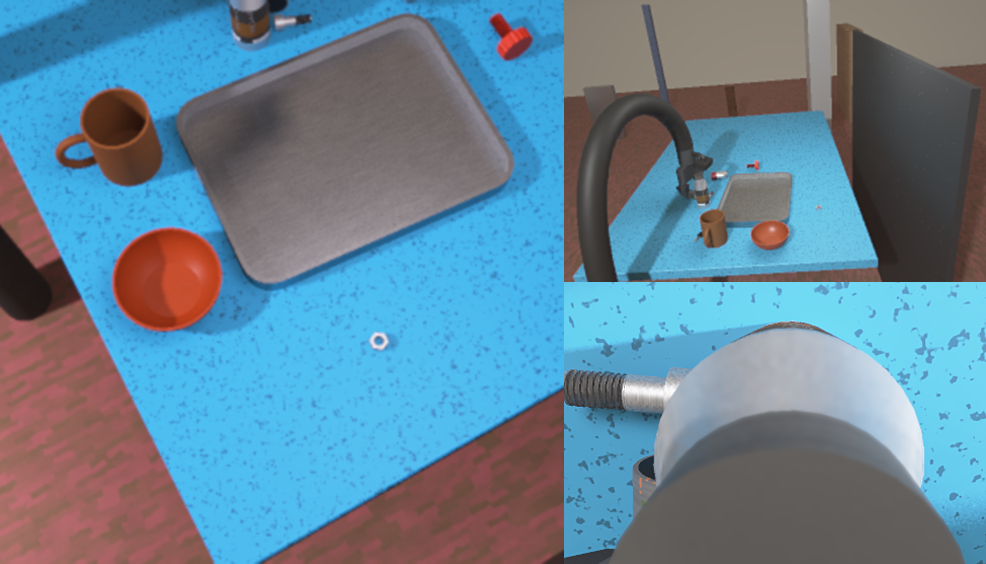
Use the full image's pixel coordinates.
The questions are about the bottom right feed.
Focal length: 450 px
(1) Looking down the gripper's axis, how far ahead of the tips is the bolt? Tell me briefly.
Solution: Roughly 2.8 centimeters.
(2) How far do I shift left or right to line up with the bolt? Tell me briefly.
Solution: About 4.4 centimeters left, I think.
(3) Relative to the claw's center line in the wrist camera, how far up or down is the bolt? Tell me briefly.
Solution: Estimate: 4.2 centimeters up.
